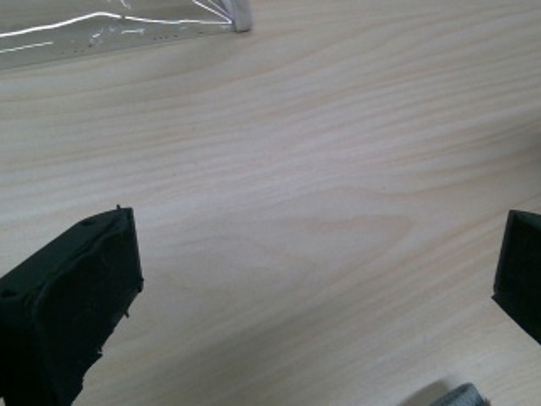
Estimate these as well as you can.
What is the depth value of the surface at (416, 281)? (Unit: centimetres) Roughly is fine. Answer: It's roughly 17 centimetres from the lens.
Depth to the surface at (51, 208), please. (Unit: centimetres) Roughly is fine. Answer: Roughly 16 centimetres.
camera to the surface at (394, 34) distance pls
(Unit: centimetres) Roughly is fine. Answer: The depth is 24 centimetres.
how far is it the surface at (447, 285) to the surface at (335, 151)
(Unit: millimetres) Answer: Approximately 84 millimetres.
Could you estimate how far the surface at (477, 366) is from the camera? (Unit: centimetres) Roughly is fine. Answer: The depth is 15 centimetres.
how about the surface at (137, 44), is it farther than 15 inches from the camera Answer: no
